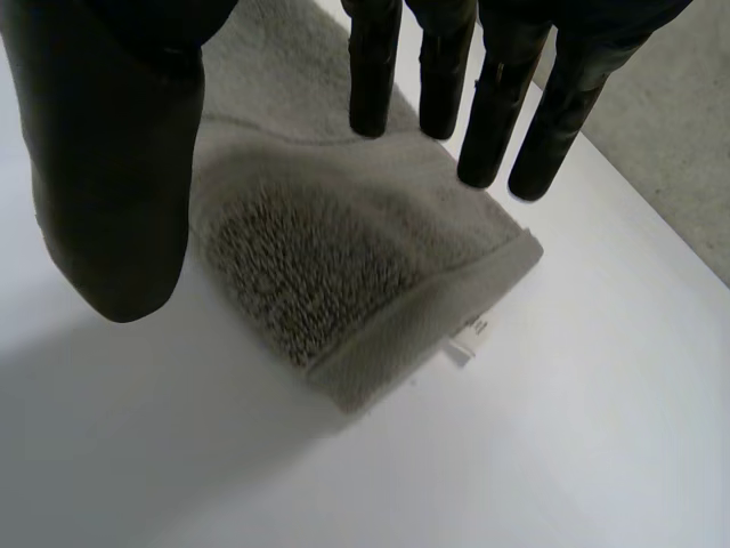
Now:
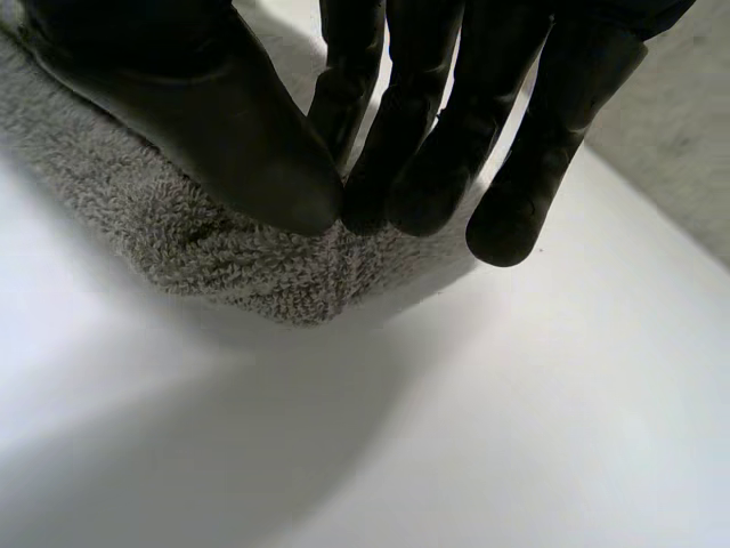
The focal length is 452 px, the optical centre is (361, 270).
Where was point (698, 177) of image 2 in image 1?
[609, 90]
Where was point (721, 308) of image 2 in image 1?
[613, 208]
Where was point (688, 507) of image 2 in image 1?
[547, 351]
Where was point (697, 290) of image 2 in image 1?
[594, 191]
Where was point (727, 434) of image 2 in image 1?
[594, 301]
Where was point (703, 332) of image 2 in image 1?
[591, 223]
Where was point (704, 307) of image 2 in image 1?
[597, 205]
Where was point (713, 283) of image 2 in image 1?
[611, 188]
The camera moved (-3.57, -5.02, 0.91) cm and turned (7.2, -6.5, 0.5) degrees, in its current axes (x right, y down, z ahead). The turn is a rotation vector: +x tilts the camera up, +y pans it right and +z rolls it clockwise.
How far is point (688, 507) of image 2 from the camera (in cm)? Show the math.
Same point in image 1: (547, 351)
Lens distortion: small
Corrected for the turn = (547, 351) rotated by (-7.2, 6.5, -0.5) degrees = (619, 416)
Disparity in y = 416 - 507 = -91 px
Pixels from centre = 416 - 270 = 146 px
Depth = (focal length * move down - pixels from centre * move ahead) / disparity = (452 * (-5.02) - 146 * 0.91) / (-91) = (-2269.04 - 132.86) / (-91) = -2401.9 / (-91) = 26.4 cm
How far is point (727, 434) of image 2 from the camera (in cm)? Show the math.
Same point in image 1: (594, 301)
Lens distortion: small
Corrected for the turn = (594, 301) rotated by (-7.2, 6.5, -0.5) degrees = (669, 361)
Disparity in y = 361 - 434 = -73 px
Pixels from centre = 361 - 270 = 91 px
Depth = (focal length * move down - pixels from centre * move ahead) / disparity = (452 * (-5.02) - 91 * 0.91) / (-73) = (-2269.04 - 82.81) / (-73) = -2351.85 / (-73) = 32.2 cm
